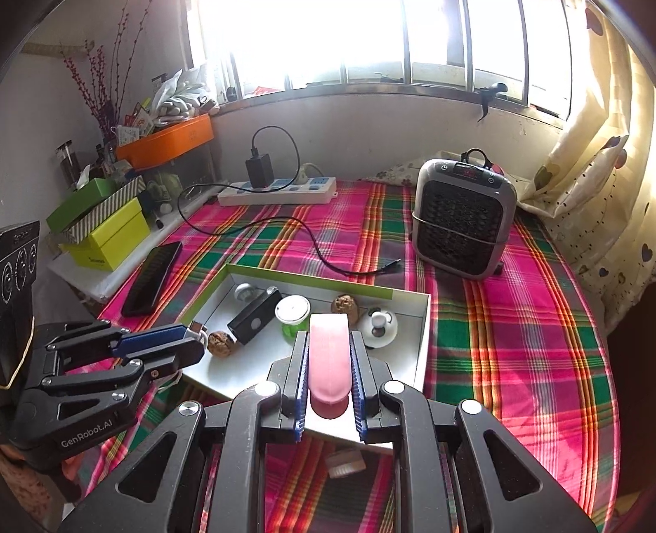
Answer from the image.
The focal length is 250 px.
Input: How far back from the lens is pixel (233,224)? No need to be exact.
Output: around 45 cm
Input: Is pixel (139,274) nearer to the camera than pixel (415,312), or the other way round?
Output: pixel (415,312)
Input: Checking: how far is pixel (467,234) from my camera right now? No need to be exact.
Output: around 25 cm
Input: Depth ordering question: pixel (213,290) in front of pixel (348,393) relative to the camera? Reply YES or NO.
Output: NO
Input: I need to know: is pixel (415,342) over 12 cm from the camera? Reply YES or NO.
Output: YES
